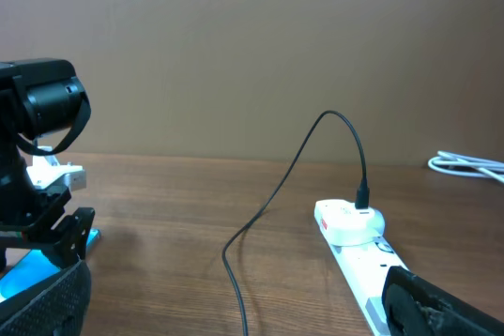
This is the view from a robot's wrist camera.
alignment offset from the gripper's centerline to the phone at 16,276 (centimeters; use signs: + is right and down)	(-24.6, 17.7)
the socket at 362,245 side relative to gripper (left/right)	right
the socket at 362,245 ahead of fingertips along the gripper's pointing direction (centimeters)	21.1
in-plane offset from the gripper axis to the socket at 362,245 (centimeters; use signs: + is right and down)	(14.3, 15.5)
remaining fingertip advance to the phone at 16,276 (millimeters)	181
